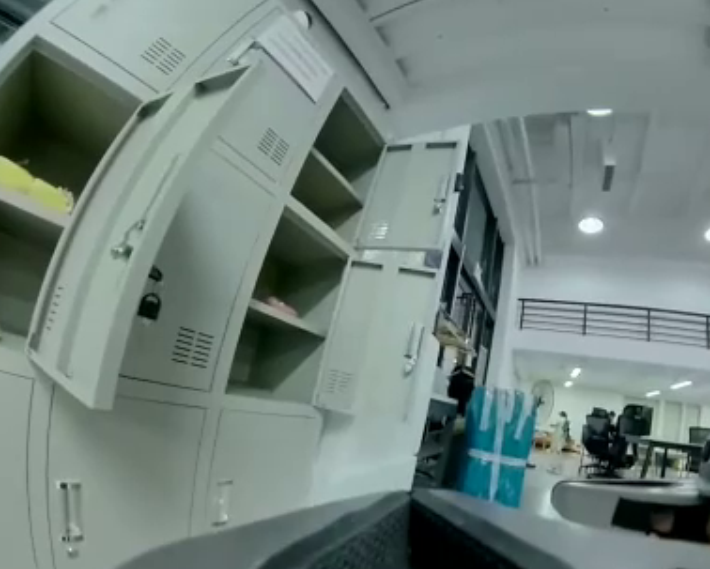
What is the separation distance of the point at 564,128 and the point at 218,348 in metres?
5.397

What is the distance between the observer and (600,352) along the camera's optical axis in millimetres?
4696

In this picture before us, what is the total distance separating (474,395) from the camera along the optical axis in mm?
1517

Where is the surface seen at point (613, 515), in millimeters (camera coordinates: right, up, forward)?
(143, -123, 82)

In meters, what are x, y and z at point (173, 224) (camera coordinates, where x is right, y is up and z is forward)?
(-0.307, 0.112, 0.466)

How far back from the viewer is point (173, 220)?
466mm

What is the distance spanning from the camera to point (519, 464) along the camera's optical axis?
3.928ft

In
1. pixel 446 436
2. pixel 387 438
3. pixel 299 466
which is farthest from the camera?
pixel 446 436

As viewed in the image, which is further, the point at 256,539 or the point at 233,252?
the point at 233,252

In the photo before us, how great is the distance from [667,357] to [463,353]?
539.1cm

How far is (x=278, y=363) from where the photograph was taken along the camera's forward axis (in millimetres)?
885

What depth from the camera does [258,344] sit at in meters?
0.992

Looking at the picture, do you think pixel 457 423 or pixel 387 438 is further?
pixel 457 423

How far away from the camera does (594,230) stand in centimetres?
494.2

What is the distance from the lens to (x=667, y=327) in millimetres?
3994

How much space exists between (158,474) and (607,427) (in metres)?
5.061

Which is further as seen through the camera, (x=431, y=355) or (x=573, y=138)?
(x=573, y=138)

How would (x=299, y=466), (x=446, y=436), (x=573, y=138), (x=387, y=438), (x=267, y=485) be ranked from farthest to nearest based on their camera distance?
(x=573, y=138) → (x=446, y=436) → (x=387, y=438) → (x=299, y=466) → (x=267, y=485)

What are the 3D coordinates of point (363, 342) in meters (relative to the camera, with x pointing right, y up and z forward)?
(0.020, -0.148, 0.719)

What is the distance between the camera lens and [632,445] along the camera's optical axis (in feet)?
7.097

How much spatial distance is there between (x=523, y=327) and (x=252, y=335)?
6.454 meters

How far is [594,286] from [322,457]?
7.347 meters

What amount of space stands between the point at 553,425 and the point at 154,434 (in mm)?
6514
